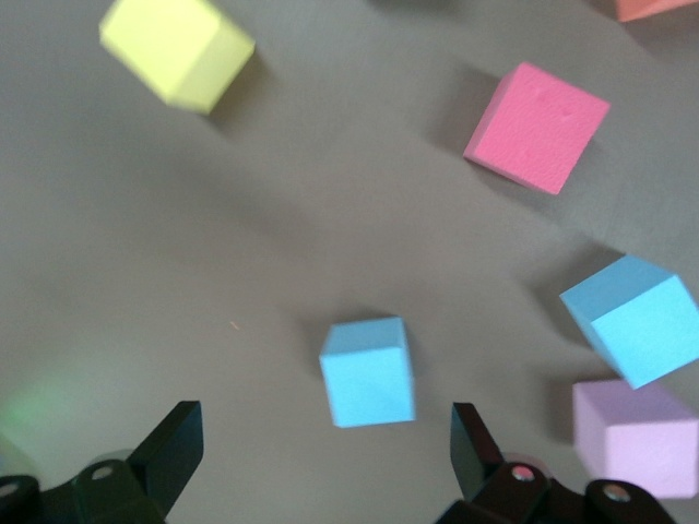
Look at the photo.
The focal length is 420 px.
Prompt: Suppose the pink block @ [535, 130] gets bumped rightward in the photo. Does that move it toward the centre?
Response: no

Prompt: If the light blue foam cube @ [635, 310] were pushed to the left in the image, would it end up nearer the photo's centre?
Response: yes

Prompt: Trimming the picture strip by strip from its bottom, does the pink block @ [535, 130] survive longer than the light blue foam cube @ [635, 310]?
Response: yes

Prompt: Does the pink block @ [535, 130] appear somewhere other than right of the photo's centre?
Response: no

